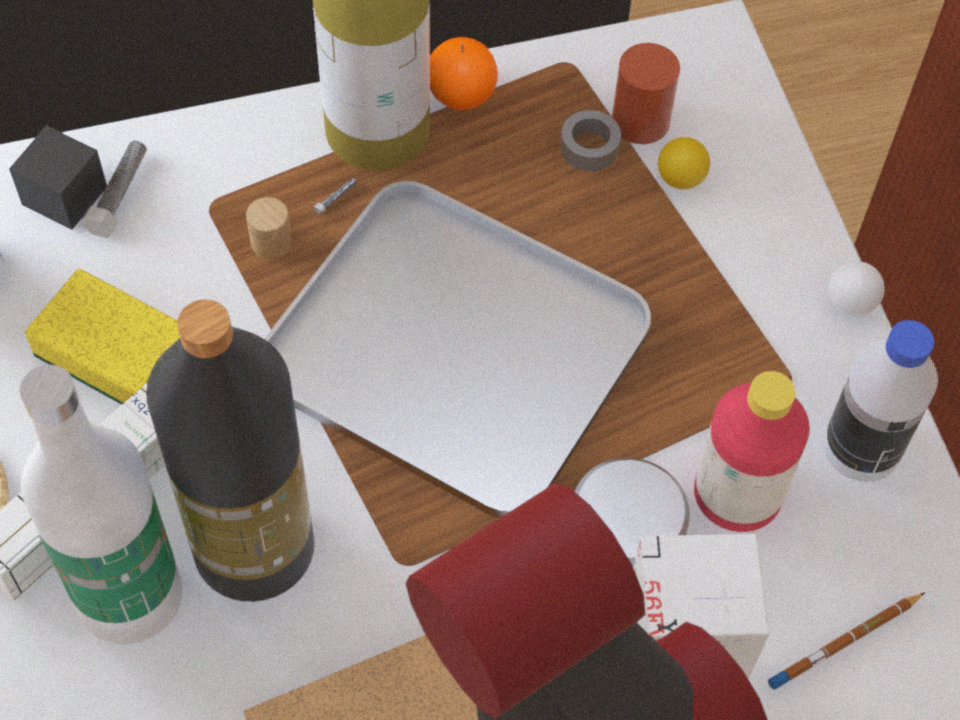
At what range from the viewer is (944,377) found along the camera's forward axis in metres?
1.820

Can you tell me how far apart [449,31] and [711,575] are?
0.974 metres

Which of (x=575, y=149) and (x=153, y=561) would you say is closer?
(x=153, y=561)

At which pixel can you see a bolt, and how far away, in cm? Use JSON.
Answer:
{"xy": [333, 197], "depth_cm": 140.0}

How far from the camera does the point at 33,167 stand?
53.48 inches

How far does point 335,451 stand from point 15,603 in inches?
10.00

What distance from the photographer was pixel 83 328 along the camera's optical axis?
1301mm

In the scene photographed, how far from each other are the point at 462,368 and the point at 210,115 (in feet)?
1.066

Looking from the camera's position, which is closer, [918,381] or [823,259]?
[918,381]

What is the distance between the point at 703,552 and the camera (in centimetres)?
105.1

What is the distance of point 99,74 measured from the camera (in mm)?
1780

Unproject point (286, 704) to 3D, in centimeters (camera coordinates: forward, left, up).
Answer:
(117.2, 13.1, -23.4)

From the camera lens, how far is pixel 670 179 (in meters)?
1.397

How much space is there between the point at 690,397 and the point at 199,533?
398 millimetres

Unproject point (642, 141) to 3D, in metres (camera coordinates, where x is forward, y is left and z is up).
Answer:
(1.439, -0.135, 0.182)

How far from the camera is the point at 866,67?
231.5 centimetres

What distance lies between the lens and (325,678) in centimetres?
118.2
